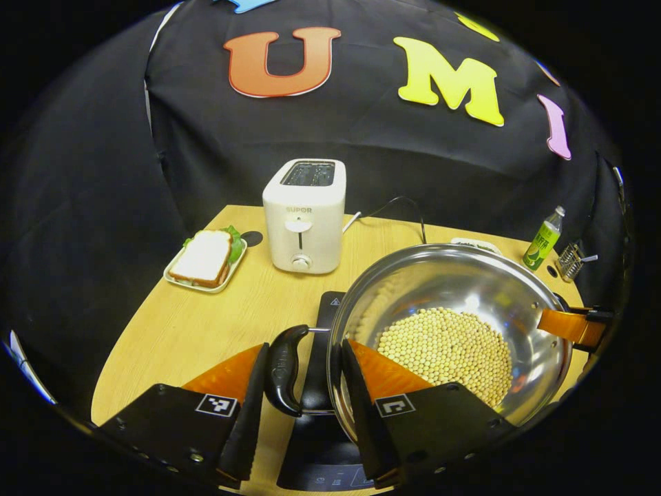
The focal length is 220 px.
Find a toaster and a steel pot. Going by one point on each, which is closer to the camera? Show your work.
Toaster: pixel (304, 213), depth: about 28.0 cm
Steel pot: pixel (458, 289), depth: about 20.8 cm
Depths: 20.8 < 28.0
Closer to the camera: steel pot
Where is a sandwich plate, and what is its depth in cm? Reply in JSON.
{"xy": [208, 290], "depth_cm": 31.2}
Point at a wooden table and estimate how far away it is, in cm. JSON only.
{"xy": [184, 331], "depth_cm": 26.5}
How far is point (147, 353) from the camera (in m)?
0.223
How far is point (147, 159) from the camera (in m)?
0.436
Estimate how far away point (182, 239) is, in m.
0.634
